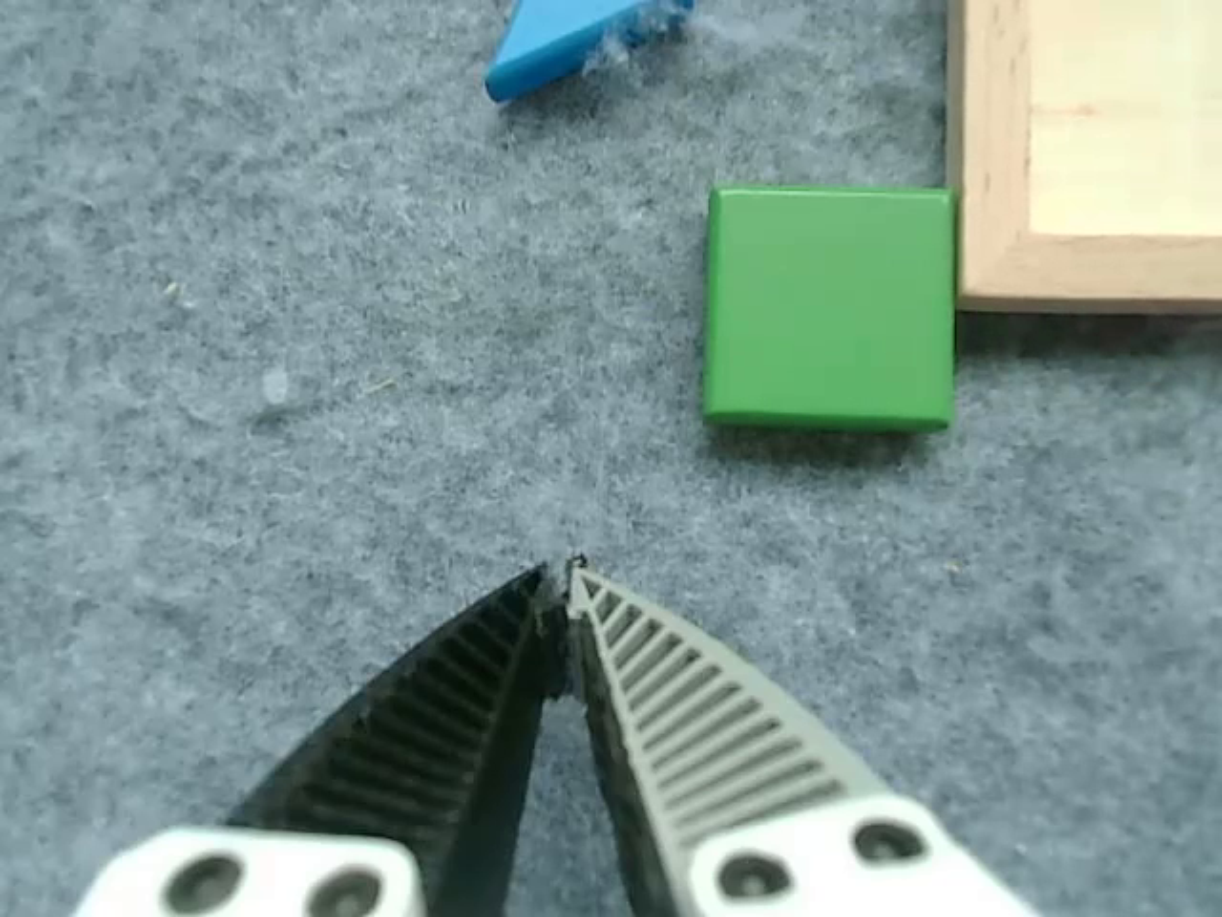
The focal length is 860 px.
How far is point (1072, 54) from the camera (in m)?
0.131
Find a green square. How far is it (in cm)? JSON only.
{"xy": [829, 335], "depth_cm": 12.4}
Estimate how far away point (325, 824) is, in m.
0.080
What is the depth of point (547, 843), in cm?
13.3
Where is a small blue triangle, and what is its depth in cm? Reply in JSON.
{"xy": [554, 37], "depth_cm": 13.0}
